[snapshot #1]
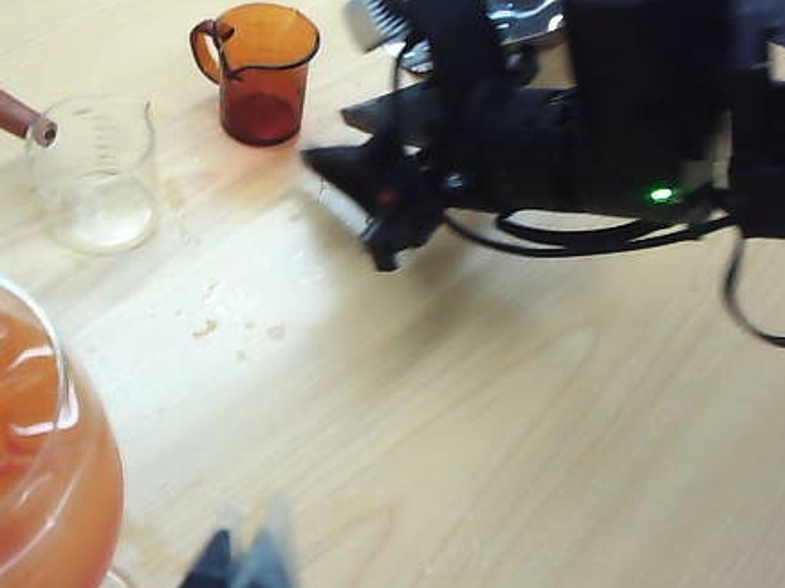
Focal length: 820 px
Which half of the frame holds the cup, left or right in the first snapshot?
left
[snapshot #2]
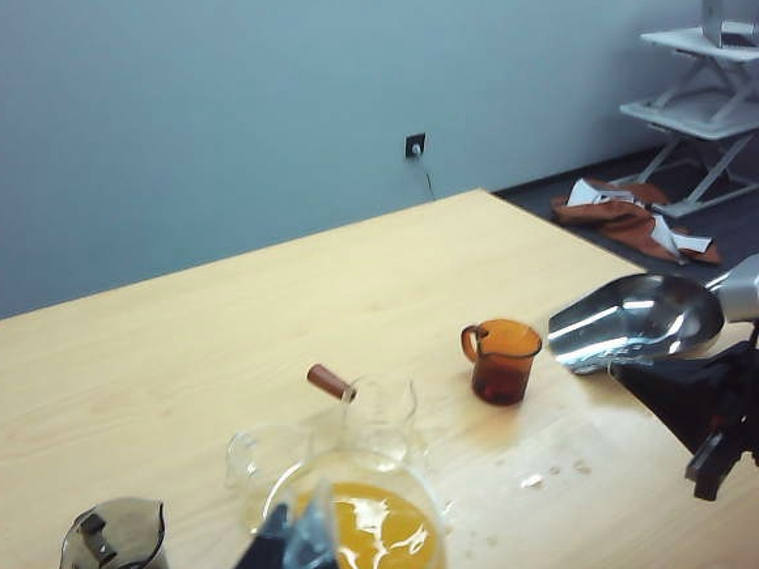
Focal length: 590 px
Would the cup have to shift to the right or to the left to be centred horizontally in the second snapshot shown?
left
